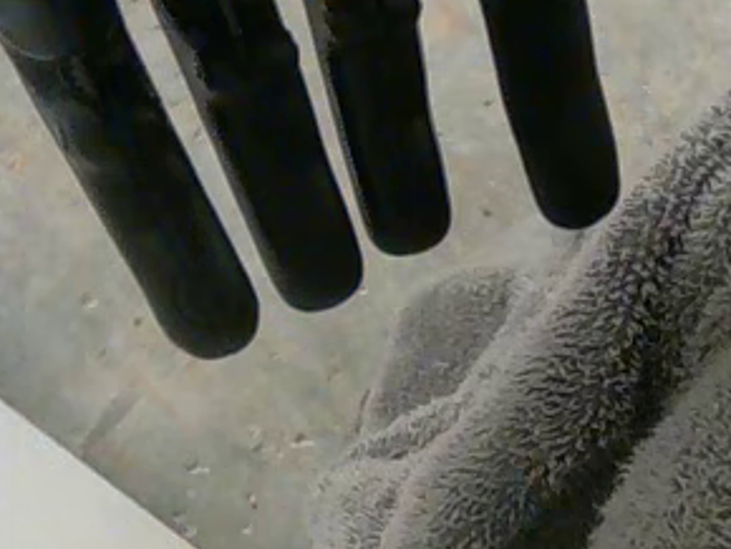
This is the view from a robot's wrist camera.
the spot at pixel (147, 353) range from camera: 45 centimetres
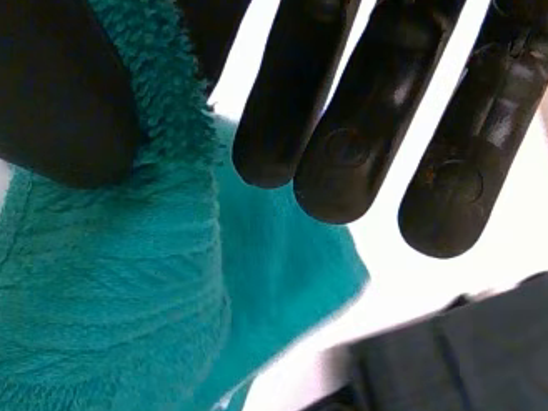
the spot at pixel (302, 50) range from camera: 13 centimetres
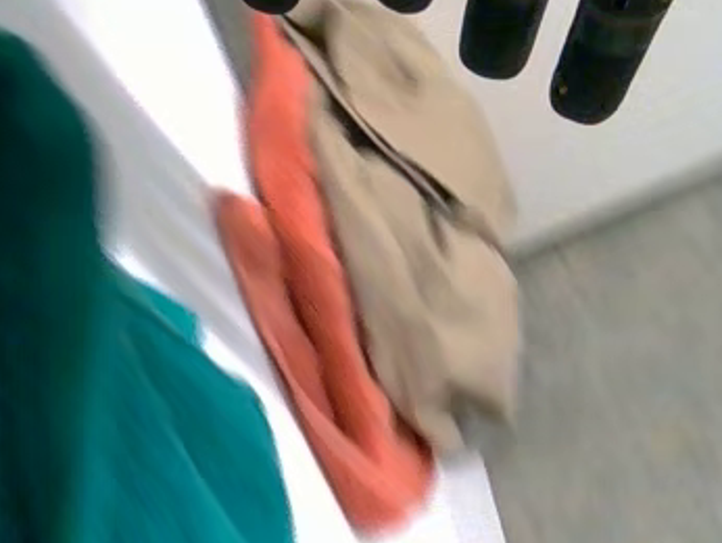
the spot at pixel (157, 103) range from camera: 38 centimetres
